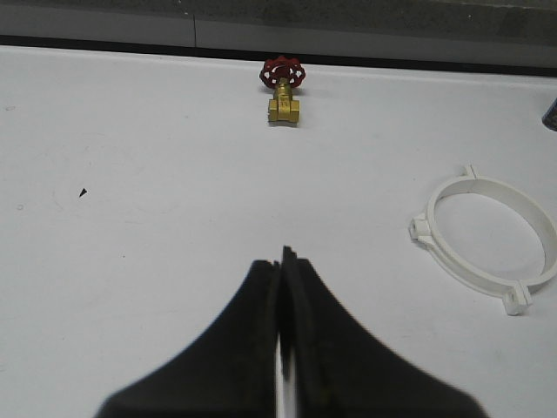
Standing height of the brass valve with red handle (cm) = 4.1
